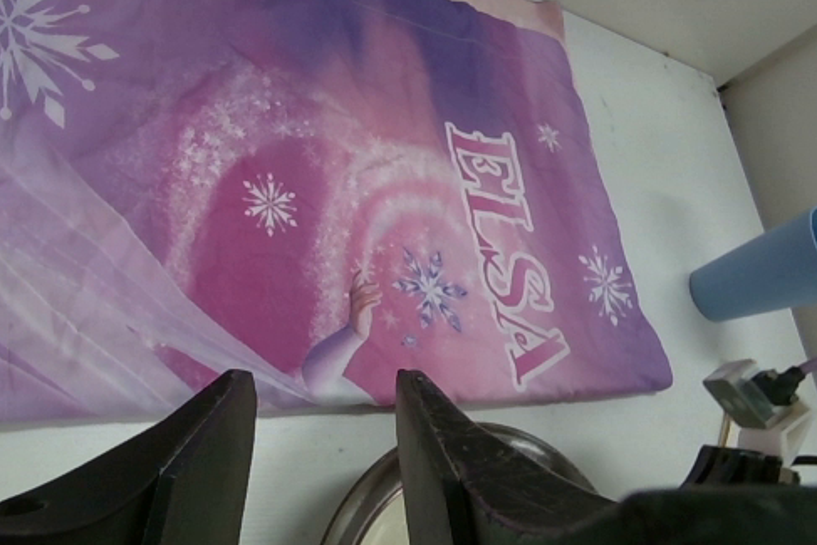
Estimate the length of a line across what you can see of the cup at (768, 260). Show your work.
Real span ≈ 7.1 cm
Opposite edges: (756, 236), (791, 305)
Span in the image = √((791 − 756)² + (305 − 236)²) = 77 px
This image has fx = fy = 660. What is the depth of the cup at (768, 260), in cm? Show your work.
Distance = focal length × real span / span in the image = 660 × 7.1 / 77 = 60.9 cm
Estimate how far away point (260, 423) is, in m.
0.389
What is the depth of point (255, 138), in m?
0.442
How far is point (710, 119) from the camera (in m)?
0.833
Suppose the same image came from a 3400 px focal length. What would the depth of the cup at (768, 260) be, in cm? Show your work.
Distance = focal length × real span / span in the image = 3400 × 7.1 / 77 = 313.5 cm
